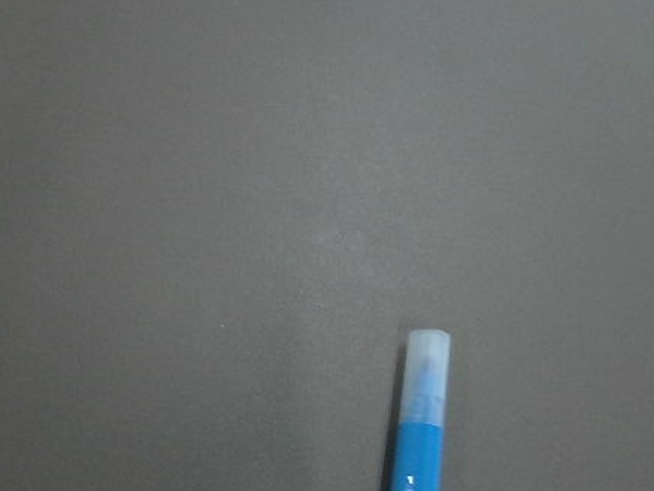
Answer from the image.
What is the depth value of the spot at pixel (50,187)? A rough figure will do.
Roughly 25 cm

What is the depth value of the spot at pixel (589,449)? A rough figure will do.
Roughly 26 cm

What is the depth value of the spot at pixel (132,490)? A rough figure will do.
Roughly 21 cm

